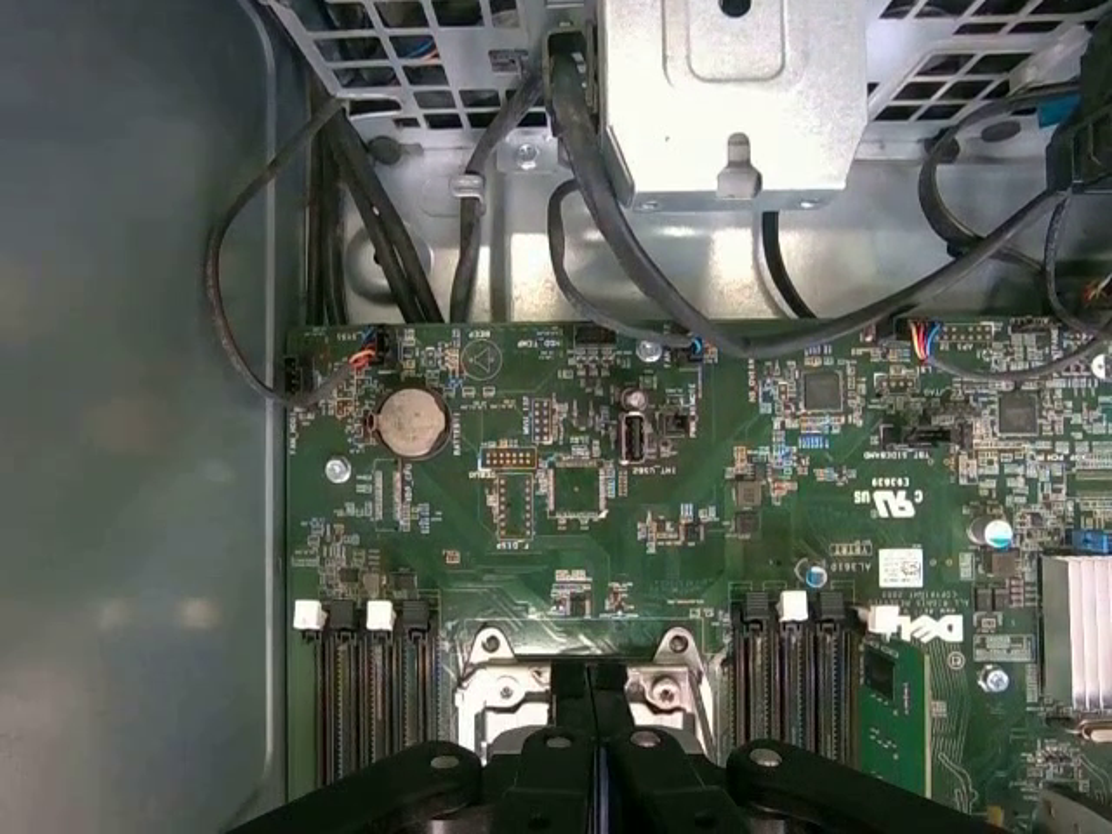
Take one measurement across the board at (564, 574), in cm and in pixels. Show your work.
Real size ≈ 22.5 cm
Edges: (287, 572), (1037, 579)
Size in the image = √((1037 - 287)² + (579 - 572)²) = 750 px
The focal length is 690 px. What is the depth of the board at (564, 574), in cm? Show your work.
Depth = focal length · real size / size in the image = 690 · 22.5 / 750 = 20.7 cm
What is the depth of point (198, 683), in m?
0.17
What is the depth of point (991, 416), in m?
0.20
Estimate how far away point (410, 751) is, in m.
0.11
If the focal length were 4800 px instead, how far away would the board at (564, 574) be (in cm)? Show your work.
Depth = focal length · real size / size in the image = 4800 · 22.5 / 750 = 144.0 cm
